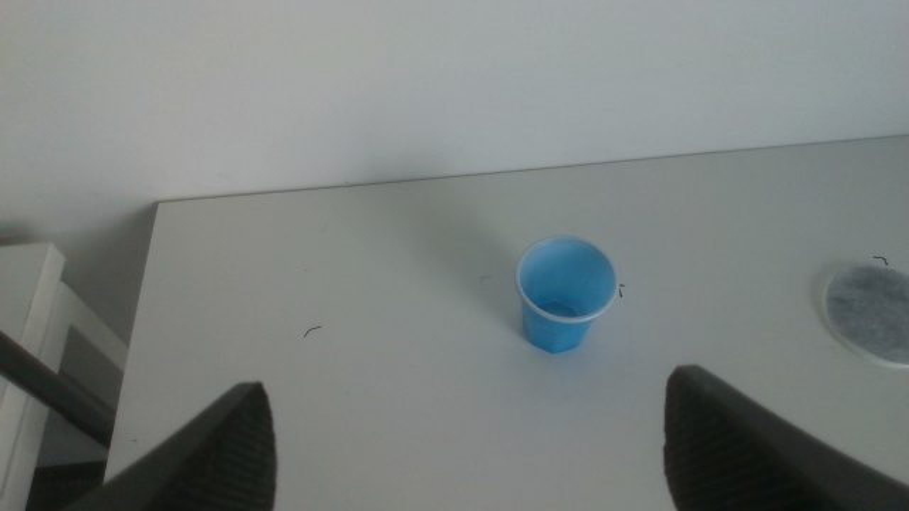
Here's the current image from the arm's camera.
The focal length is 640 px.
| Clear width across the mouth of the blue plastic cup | 6.3 cm |
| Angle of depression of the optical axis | 55° |
